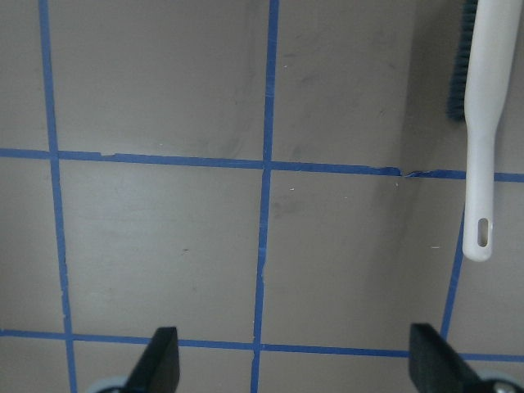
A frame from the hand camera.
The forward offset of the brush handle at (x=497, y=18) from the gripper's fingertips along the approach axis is 8 in.
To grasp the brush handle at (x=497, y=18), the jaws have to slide right.
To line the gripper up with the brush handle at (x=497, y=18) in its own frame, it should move 8 in right and 8 in up.
